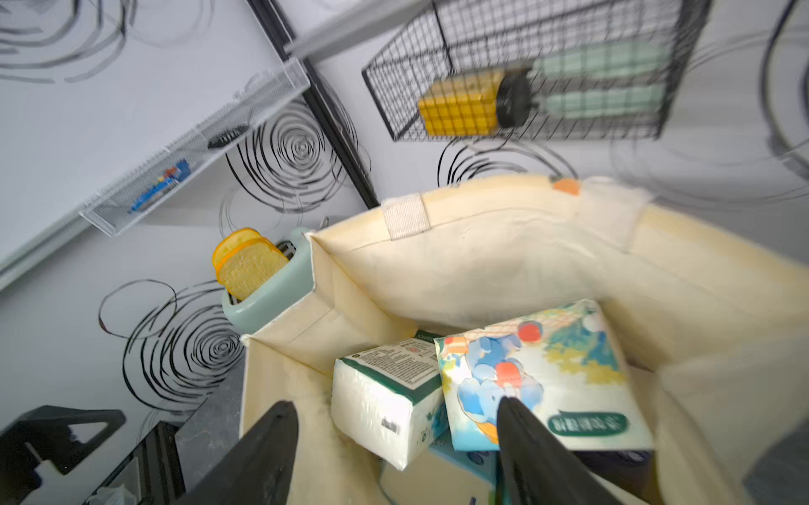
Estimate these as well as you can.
**Question:** Is the white tissue pack at column 389, row 411 at a distance of less than 7 centimeters from the tips of the gripper fingers? (Y/N)
**Answer:** N

